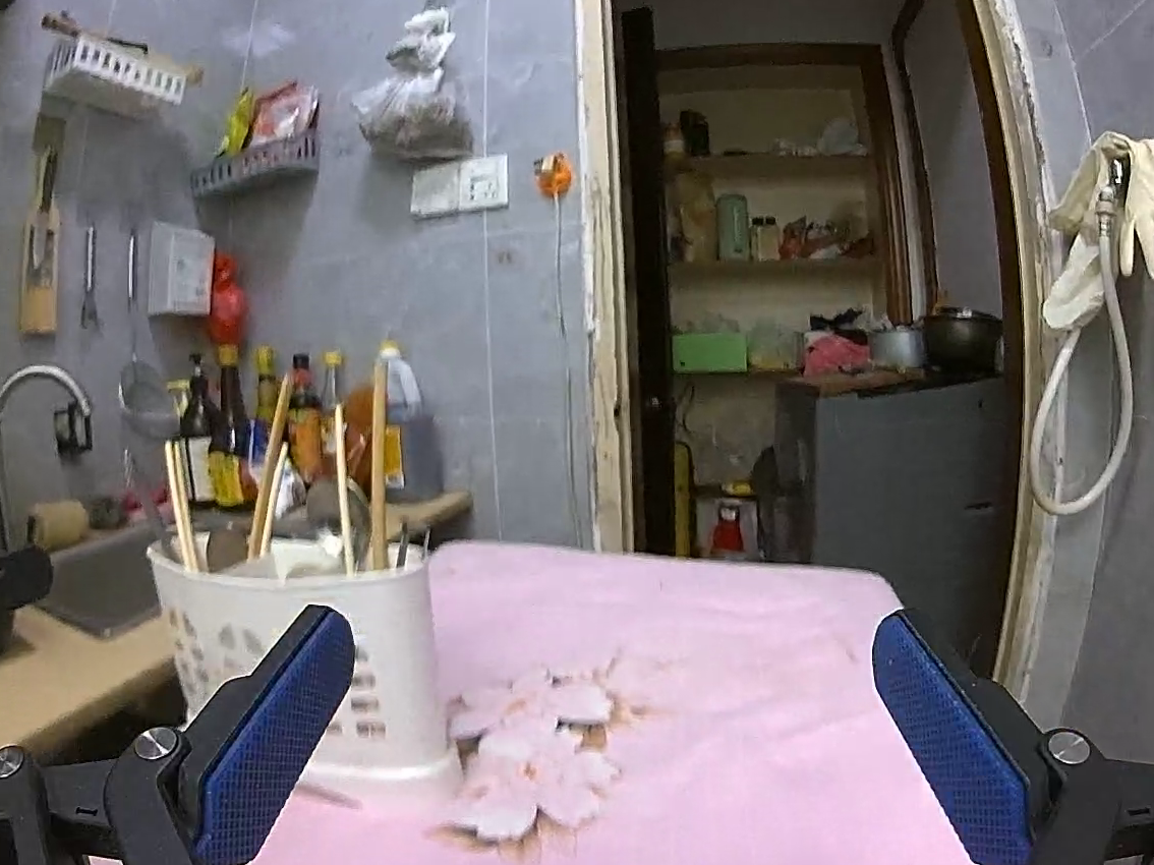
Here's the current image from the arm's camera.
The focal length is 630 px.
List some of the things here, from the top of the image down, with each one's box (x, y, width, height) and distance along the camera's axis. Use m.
1. clear plastic bag: [353, 4, 120, 156], 0.864 m
2. black cooking pot: [922, 308, 80, 66], 1.216 m
3. green box: [672, 333, 76, 39], 2.067 m
4. sauce bottle: [210, 344, 45, 166], 0.853 m
5. sauce bottle: [248, 345, 33, 133], 0.988 m
6. sauce bottle: [288, 352, 35, 132], 0.997 m
7. sauce bottle: [179, 353, 39, 153], 0.887 m

